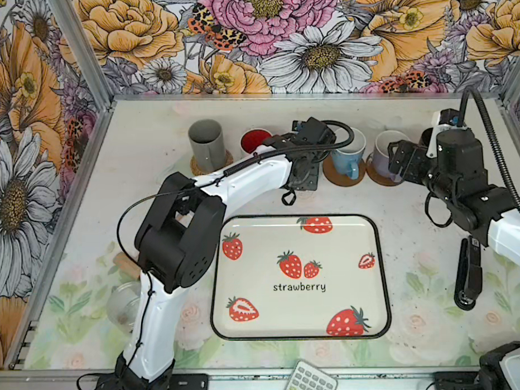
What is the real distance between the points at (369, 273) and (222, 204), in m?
0.483
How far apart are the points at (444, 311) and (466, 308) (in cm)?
4.3
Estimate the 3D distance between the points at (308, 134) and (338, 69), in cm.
48.1
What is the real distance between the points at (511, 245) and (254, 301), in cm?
51.0
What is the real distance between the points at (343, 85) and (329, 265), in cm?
56.5
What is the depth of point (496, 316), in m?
0.844
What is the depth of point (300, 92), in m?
1.293
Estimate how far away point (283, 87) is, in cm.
127.6
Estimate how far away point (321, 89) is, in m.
1.283
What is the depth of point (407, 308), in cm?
85.5
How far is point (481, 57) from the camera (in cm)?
119.1
